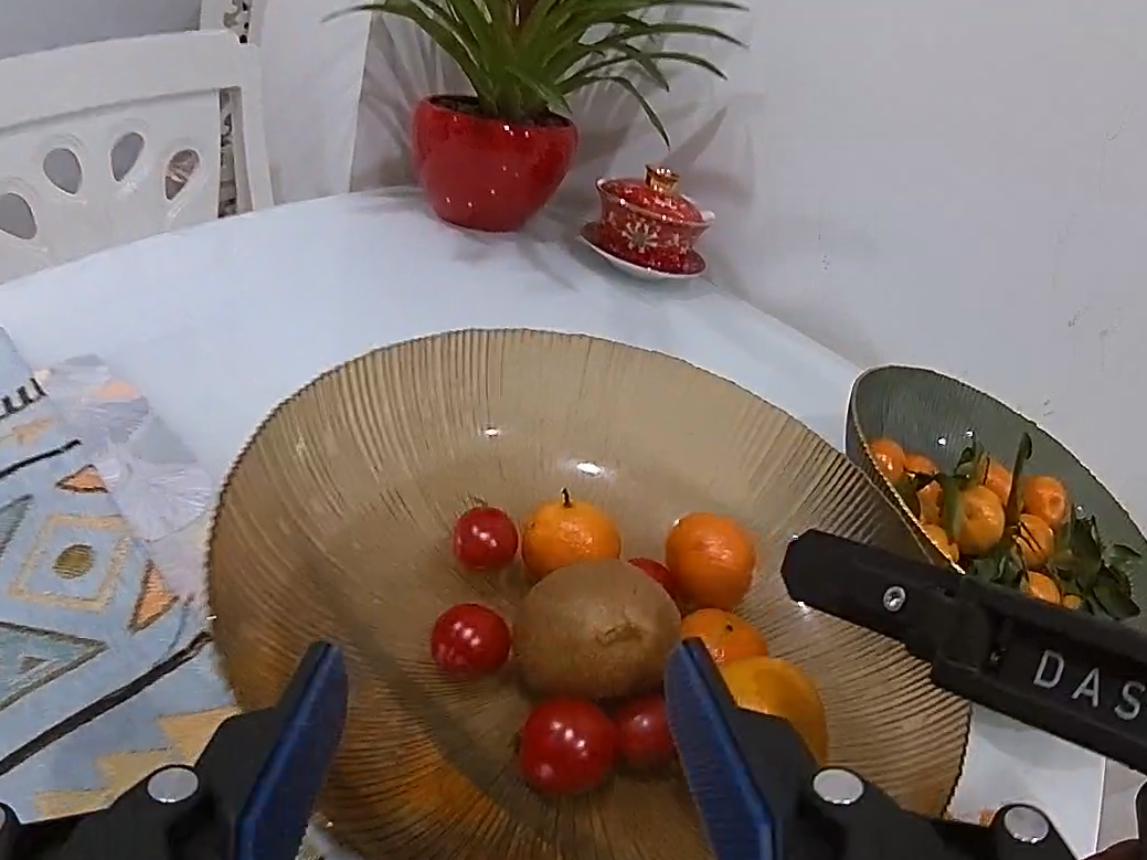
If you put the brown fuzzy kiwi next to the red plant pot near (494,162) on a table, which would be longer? the red plant pot
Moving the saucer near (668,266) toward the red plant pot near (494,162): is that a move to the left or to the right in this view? left
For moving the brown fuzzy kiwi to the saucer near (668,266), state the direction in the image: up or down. up
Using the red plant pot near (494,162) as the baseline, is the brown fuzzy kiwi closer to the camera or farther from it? closer
